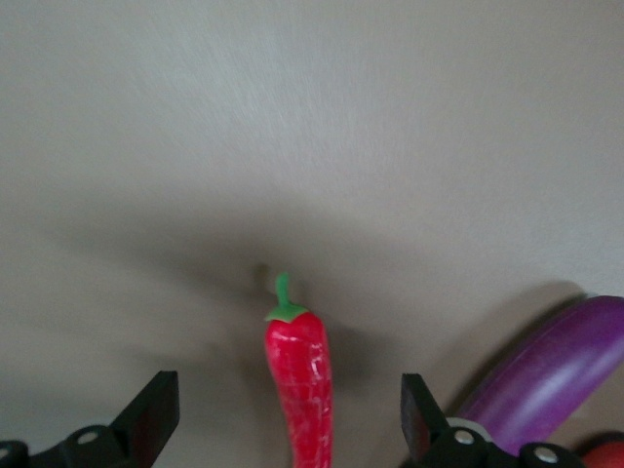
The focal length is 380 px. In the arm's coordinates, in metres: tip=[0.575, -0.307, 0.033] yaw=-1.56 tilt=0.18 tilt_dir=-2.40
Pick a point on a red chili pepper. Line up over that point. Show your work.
Red chili pepper: at (295, 338)
Going straight down, the gripper lands at: (289, 359)
Offset right in the image ≈ 0.004 m
Offset up in the image ≈ 0.010 m
Image right, in the arm's axes = (cos(yaw), sin(yaw)) = (cos(-1.56), sin(-1.56)) = (0.011, -1.000)
Image up, in the arm's axes = (-sin(yaw), cos(yaw)) = (1.000, 0.011)
Move = offset right × image right + offset up × image up = 0.004 × (0.011, -1.000) + 0.010 × (1.000, 0.011) = (0.010, -0.004) m
Goal = tip + move = (0.575, -0.307) + (0.010, -0.004) = (0.585, -0.311) m
Length of the move = √(0.010² + (-0.004)²) = 0.011 m
Already lined up (within 0.02 m)? 0.011 < 0.02, so yes
